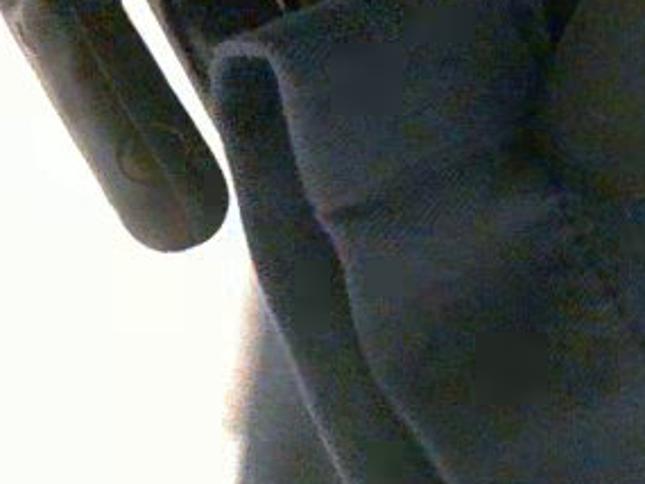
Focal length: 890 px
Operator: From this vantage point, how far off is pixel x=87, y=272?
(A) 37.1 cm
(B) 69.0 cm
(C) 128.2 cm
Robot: (B)
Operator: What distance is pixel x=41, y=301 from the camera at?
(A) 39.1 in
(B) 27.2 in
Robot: (B)
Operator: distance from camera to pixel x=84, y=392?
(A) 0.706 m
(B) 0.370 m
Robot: (A)
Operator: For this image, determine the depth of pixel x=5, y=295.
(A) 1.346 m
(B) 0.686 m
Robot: (B)
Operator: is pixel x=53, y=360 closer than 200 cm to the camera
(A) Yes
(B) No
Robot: (A)
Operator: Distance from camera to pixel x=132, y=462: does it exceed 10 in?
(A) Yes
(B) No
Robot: (A)
